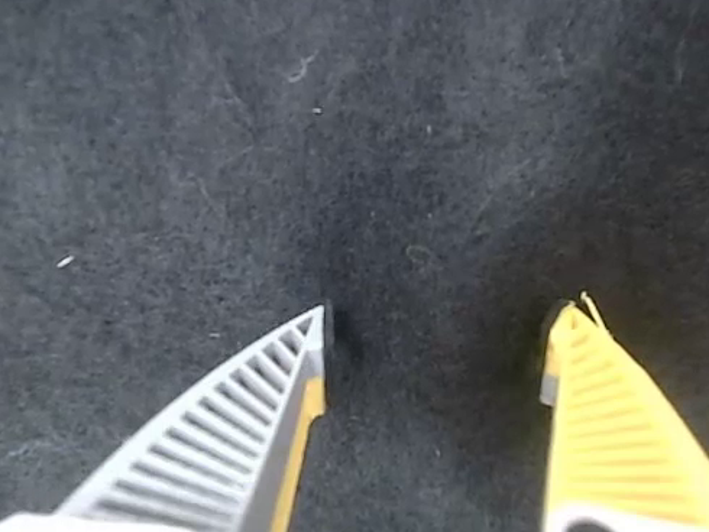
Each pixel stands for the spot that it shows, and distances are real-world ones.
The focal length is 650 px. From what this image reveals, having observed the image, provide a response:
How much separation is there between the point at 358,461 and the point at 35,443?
75 mm

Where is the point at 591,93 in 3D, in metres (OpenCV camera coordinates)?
(0.044, -0.032, 0.119)

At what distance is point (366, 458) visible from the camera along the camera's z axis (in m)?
0.15

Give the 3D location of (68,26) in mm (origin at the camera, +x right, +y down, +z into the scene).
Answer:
(-53, -44, 122)

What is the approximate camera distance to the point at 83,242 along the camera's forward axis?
137mm

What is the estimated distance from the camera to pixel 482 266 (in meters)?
0.13

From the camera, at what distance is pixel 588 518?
7.7 cm

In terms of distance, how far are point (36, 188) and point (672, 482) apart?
124mm

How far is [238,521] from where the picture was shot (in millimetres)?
84

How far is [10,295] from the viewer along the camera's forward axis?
14.3cm

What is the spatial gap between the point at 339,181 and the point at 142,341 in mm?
57

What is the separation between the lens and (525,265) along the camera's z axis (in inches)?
5.19

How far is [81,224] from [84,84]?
28 millimetres

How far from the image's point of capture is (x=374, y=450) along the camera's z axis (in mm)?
150

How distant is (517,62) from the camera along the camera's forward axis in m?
0.12

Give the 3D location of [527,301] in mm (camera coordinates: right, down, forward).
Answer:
(36, 7, 135)

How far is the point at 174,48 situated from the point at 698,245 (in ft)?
0.35

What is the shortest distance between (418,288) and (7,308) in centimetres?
8.8
